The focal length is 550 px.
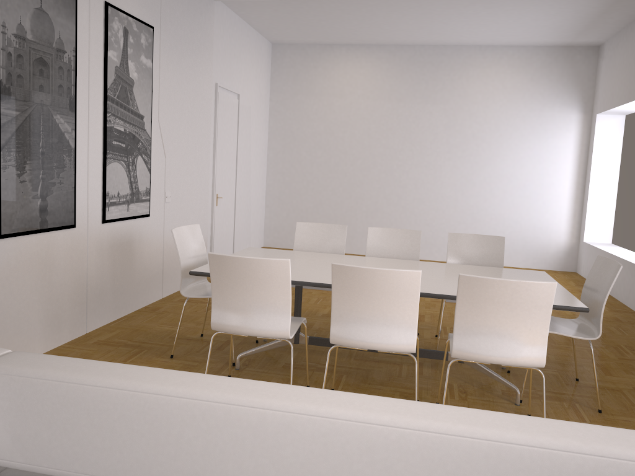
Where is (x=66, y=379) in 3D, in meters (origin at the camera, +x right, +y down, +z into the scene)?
(-0.65, 0.40, 1.42)

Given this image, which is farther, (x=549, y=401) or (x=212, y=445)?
(x=549, y=401)

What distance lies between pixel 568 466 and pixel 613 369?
3.57 meters

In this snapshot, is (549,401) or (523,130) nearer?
(549,401)

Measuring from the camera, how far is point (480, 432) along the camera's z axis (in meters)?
1.23

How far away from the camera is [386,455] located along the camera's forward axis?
1.25m

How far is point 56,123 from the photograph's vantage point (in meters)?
3.89

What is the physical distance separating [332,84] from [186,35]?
3.79 m

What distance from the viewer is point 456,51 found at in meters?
8.80

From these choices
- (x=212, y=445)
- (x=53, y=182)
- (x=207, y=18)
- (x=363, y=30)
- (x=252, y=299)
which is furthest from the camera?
(x=363, y=30)

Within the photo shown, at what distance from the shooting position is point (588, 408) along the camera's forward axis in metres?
3.49

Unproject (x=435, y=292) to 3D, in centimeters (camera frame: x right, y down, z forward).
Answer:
(70, 40, 328)

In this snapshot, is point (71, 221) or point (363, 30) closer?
point (71, 221)

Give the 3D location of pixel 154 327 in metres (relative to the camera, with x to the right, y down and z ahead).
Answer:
(-1.40, 0.86, 4.70)

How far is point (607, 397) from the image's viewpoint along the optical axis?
368cm

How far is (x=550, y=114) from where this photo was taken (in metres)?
8.60

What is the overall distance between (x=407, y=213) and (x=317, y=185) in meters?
1.60

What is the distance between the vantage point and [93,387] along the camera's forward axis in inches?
55.3

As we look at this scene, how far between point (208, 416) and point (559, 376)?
3435 millimetres

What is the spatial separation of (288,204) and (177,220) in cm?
380

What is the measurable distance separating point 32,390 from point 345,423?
82cm

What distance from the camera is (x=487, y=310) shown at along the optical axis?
2823 millimetres

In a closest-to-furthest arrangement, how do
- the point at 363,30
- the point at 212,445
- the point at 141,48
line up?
1. the point at 212,445
2. the point at 141,48
3. the point at 363,30
